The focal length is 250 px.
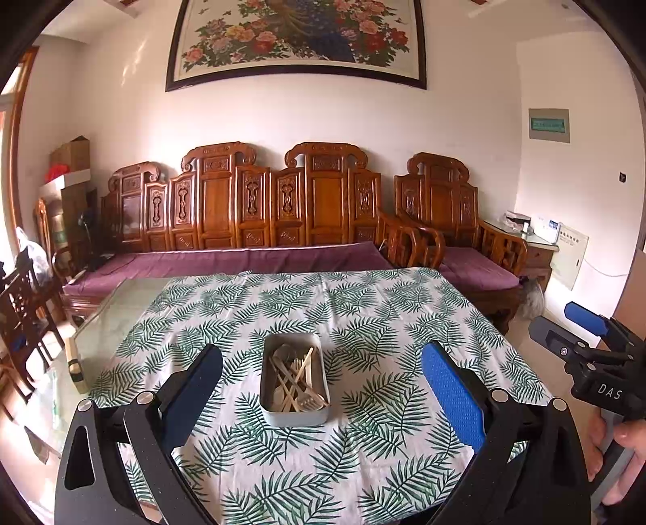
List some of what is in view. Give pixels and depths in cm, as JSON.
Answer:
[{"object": "leaf-print tablecloth", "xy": [363, 307], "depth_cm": 73.1}, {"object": "grey rectangular tray", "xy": [294, 418], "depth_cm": 36.3}, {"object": "carved wooden sofa", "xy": [250, 209], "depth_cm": 145.3}]

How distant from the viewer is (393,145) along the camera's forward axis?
56.76 inches

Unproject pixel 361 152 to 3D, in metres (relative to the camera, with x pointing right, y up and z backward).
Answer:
(0.243, 0.767, -1.414)

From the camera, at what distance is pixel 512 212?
1641 mm

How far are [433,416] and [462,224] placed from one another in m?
1.579

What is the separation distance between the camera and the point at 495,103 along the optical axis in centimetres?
129.8

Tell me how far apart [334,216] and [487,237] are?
1.105 meters

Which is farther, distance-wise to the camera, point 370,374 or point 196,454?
point 370,374

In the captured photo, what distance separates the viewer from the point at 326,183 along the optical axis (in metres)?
1.462

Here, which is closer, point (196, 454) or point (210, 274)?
point (196, 454)

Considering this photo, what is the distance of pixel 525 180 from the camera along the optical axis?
150.0 cm

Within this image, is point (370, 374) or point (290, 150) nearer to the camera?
point (370, 374)

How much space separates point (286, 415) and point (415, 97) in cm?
185.7

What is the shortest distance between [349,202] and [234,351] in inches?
47.35

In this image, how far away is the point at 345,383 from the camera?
0.476m

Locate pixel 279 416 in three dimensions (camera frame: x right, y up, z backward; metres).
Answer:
(-0.070, -0.232, -0.356)

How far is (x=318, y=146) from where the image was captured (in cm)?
138.5

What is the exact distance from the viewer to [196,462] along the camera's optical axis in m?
0.284
